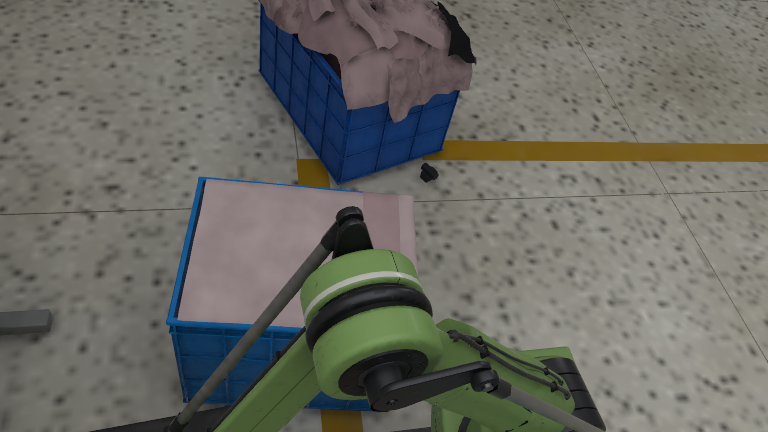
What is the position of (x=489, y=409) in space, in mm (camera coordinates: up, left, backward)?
(-225, -123, -744)

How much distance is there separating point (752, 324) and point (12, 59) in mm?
2958

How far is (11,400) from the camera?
5.579 feet

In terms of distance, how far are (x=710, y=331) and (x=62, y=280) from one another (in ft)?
7.014

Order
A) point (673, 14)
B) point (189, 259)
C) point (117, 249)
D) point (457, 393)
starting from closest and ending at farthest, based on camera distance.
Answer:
point (457, 393)
point (189, 259)
point (117, 249)
point (673, 14)

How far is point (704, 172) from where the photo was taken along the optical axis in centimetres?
276.4

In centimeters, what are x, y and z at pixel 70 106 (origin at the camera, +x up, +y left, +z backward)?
(41.3, 118.2, -241.3)

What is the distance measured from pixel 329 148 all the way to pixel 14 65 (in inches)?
51.32

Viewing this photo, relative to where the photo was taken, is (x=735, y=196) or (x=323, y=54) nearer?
(x=323, y=54)

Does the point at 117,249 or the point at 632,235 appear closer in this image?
the point at 117,249

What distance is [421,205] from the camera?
93.65 inches

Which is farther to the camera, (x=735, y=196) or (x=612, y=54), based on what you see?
(x=612, y=54)

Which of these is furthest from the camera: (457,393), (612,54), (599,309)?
(612,54)

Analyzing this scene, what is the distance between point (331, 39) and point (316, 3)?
0.530ft

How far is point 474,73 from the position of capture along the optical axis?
2953 mm

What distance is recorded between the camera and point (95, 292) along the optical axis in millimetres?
1940

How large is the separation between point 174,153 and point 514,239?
128.5 centimetres

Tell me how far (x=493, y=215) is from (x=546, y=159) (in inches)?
16.89

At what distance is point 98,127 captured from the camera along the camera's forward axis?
236.8cm

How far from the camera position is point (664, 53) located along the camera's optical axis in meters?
3.327

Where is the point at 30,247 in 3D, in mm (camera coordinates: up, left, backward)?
(-99, 1106, -2003)

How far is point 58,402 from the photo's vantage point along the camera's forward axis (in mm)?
1717

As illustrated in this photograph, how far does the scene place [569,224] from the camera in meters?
2.438
